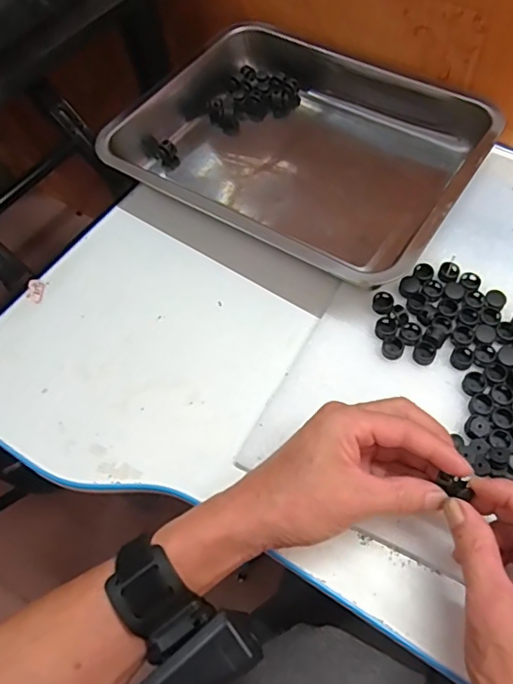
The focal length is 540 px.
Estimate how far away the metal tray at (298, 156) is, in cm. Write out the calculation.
Edges: (168, 79), (449, 211)
Real span: about 29.0 cm
Span in the image = sqrt((449 - 168)^2 + (211 - 79)^2) = 310 px
Depth = focal length * real span / span in the image = 540 * 29.0 / 310 = 50.5 cm
